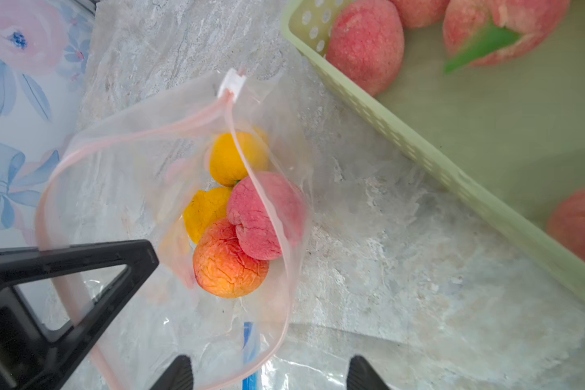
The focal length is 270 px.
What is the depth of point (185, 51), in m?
0.393
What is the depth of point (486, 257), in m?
0.204
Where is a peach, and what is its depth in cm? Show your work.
Position in the image: (365, 51)
Endpoints: (338, 15), (401, 65)
Size in pixels = √((401 - 338)² + (65 - 15)²) = 80 px
Actual size ≈ 6.3 cm
Depth = focal length · actual size / size in pixels = 270 · 6.3 / 80 = 21.3 cm
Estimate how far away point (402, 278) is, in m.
0.228
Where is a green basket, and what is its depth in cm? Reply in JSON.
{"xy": [538, 127], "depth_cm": 19.8}
